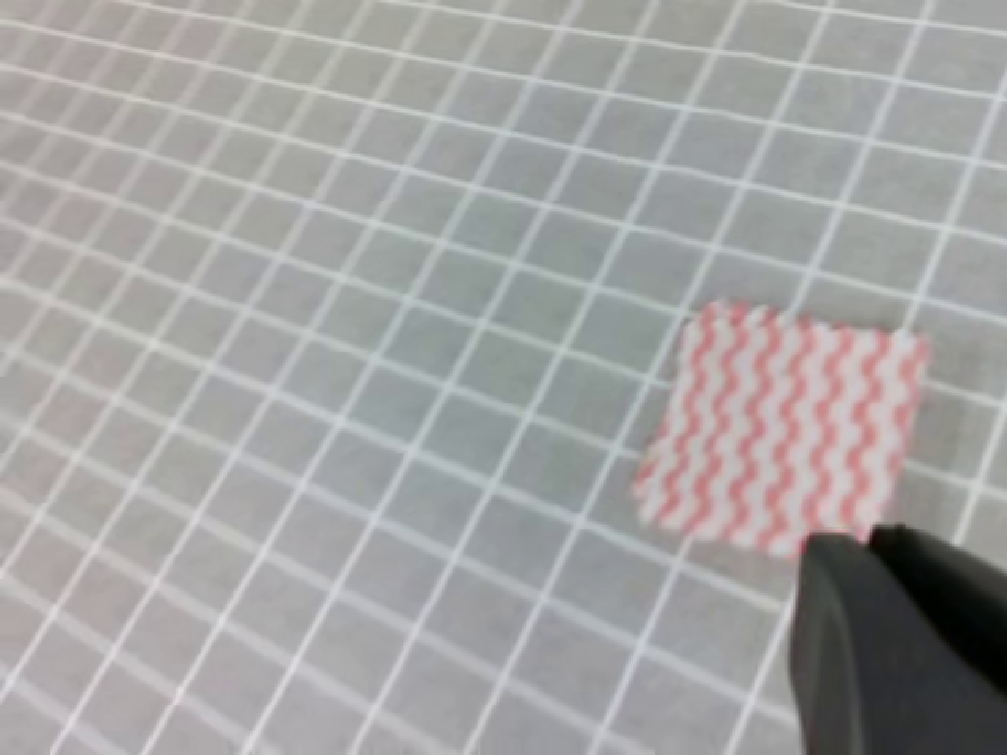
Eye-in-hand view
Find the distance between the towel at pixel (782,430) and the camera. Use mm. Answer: 412 millimetres
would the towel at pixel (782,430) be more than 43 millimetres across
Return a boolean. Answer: True
